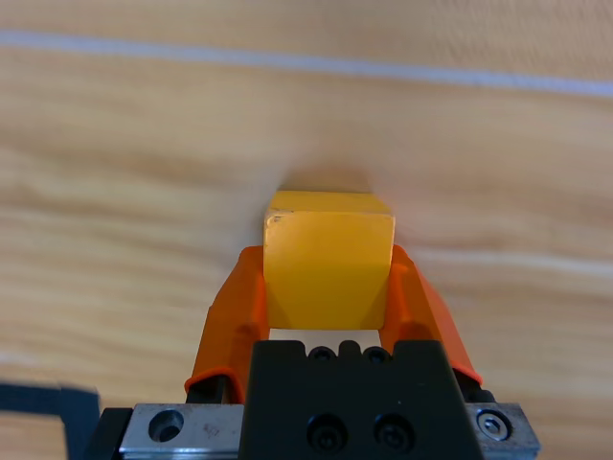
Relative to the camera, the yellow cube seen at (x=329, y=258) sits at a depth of 120 mm.
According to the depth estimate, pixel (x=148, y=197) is 154 mm from the camera.
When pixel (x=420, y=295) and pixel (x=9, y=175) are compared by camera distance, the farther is pixel (x=9, y=175).
